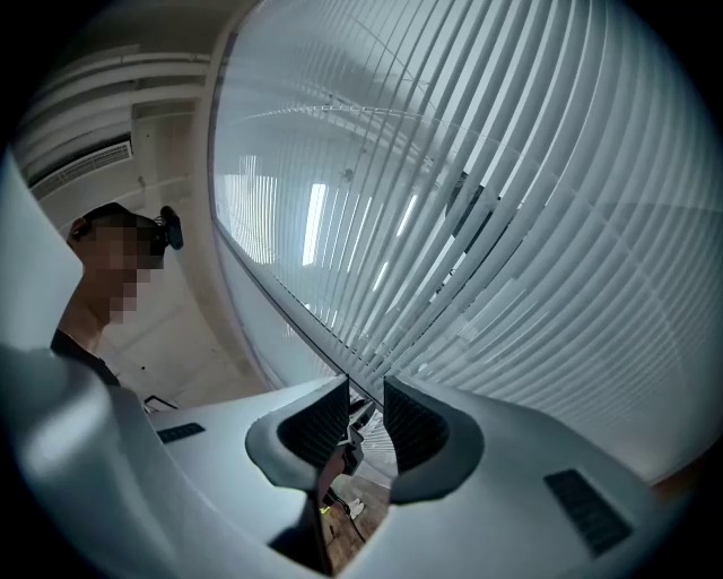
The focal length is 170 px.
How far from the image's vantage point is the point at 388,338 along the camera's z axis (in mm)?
306

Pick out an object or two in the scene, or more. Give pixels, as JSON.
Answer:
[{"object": "window blinds", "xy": [510, 225]}]

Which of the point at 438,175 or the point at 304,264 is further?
the point at 304,264

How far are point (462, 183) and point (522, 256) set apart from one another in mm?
102

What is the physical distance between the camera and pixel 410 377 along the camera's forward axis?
30.9 centimetres

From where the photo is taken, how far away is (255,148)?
0.32 meters

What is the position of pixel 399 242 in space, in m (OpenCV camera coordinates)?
(0.048, -0.063, 0.225)

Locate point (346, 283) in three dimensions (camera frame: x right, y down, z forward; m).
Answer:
(-0.033, -0.011, 0.313)

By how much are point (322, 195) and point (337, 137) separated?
0.314ft

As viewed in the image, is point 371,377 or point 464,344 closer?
point 464,344

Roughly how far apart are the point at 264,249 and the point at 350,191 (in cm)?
35.6

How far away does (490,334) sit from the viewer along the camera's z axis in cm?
19.3

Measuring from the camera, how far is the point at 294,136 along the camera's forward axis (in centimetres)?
24.5

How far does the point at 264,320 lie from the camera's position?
72.1 cm

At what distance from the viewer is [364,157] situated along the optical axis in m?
0.20

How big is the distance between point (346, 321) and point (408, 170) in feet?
0.96

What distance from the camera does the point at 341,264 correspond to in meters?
0.30
